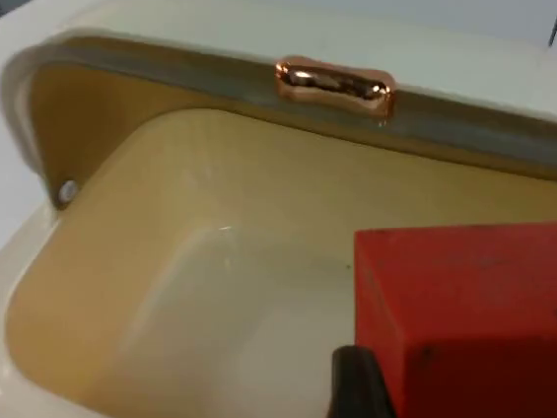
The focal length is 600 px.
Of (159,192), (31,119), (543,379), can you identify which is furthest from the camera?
(159,192)

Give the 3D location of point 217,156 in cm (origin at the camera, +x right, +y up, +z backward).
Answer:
(-4.6, 3.9, -44.8)

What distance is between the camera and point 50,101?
0.283m

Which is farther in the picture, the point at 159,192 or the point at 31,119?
the point at 159,192

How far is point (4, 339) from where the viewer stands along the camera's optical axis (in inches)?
11.91

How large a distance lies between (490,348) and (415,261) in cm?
2.8

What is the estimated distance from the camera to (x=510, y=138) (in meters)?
0.221

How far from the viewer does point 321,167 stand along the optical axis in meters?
0.424

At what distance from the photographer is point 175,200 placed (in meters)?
0.467

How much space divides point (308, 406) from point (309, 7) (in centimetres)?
39.3

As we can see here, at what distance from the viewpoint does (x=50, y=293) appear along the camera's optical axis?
0.348 meters

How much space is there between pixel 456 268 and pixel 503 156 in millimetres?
133

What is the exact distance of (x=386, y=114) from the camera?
22.3 cm

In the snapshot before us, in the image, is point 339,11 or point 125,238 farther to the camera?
point 339,11

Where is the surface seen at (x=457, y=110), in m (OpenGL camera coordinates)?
(0.065, 0.035, -0.220)

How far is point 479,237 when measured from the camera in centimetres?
12.0

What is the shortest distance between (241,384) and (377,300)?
329 millimetres

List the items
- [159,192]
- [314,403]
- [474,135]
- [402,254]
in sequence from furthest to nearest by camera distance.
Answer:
[159,192], [314,403], [474,135], [402,254]

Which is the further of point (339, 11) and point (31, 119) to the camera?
point (339, 11)

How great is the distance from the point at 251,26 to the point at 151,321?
372 mm

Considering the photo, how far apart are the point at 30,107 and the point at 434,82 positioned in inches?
15.84

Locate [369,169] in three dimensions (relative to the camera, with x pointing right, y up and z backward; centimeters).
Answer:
(6.1, 2.7, -40.7)

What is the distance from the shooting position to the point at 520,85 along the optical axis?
52.2 centimetres
